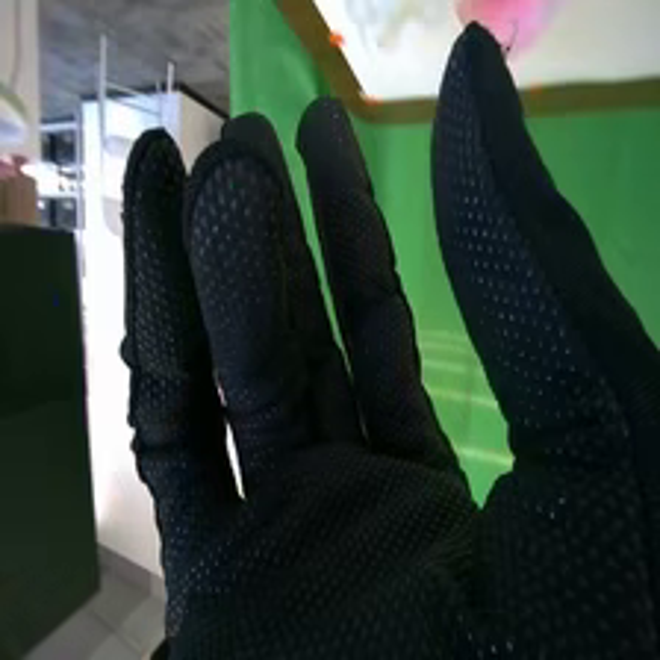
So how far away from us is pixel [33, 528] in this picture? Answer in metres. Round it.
0.48 m

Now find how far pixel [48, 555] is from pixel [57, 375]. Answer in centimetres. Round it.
15 cm

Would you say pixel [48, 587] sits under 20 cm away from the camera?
no

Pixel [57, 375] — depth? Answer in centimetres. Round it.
49 cm

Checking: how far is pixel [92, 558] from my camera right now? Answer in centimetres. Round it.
55 cm

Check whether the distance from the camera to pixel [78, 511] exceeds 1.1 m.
no

